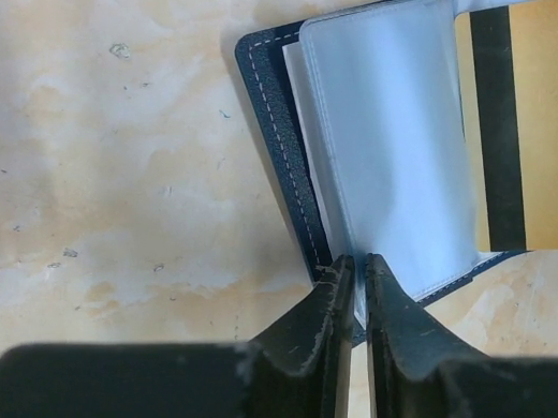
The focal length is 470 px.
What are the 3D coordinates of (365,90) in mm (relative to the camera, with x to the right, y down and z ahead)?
(25, -34, 131)

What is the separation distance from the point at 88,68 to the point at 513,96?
0.125m

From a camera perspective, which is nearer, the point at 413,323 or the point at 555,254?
the point at 413,323

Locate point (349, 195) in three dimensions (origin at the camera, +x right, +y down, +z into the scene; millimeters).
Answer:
(21, -4, 135)

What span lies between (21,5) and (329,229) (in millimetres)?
93

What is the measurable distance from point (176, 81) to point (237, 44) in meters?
0.019

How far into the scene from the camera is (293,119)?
13.1 centimetres

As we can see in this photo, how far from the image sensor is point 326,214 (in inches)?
5.38

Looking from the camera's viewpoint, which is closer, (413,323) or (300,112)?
(413,323)

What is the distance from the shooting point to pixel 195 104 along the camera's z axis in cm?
12.8

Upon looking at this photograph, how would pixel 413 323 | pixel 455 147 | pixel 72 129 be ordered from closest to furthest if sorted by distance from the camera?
pixel 413 323, pixel 72 129, pixel 455 147

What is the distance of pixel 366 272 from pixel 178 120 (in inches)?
2.60

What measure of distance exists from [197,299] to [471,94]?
0.107 m

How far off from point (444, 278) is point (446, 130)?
0.165ft

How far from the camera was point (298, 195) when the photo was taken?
0.134 meters

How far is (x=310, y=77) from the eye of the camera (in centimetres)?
12.5

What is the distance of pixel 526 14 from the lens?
136 mm

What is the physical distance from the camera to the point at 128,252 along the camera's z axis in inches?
5.09

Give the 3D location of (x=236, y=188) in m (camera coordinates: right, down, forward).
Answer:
(-0.011, -0.006, 0.134)

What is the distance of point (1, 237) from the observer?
0.401 ft

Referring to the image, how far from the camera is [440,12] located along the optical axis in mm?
137

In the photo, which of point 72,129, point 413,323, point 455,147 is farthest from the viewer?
point 455,147
